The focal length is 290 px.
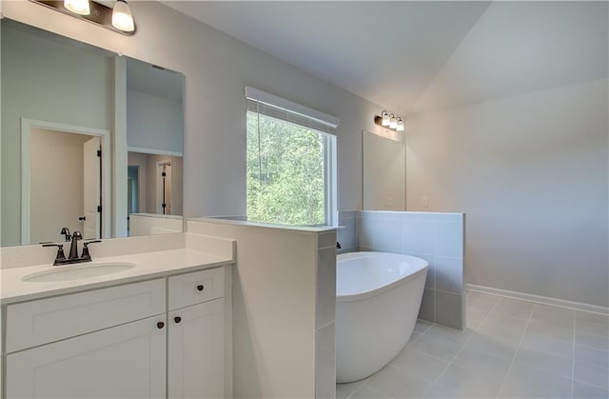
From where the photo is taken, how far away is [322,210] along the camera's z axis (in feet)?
9.95

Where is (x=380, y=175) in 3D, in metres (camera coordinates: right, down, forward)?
(0.93, -0.29, 3.61)

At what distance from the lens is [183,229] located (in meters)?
1.88

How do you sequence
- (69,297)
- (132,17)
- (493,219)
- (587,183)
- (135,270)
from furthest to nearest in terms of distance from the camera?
(493,219) > (587,183) > (132,17) > (135,270) > (69,297)

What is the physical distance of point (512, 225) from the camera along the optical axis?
3291mm

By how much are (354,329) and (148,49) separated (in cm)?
206

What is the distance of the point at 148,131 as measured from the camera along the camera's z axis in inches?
70.3

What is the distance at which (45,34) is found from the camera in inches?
55.9

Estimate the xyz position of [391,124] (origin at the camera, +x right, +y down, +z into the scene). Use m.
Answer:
(1.08, -0.93, 3.64)

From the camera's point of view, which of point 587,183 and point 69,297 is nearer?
point 69,297

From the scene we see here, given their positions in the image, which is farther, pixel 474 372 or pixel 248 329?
pixel 474 372

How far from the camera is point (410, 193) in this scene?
4.05 meters

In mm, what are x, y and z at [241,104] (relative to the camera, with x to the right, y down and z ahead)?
(-466, -701, 2160)

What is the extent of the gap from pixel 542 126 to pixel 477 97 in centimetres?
72

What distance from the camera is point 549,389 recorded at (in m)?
1.74

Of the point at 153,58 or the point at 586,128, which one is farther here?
the point at 586,128

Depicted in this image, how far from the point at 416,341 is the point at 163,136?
2383 millimetres

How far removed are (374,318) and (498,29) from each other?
2680 mm

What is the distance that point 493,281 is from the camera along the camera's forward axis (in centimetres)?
344

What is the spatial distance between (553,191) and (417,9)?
236 cm

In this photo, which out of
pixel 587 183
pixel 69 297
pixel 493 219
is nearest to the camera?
pixel 69 297

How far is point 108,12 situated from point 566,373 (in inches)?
138

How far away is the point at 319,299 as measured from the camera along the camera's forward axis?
1.20 meters
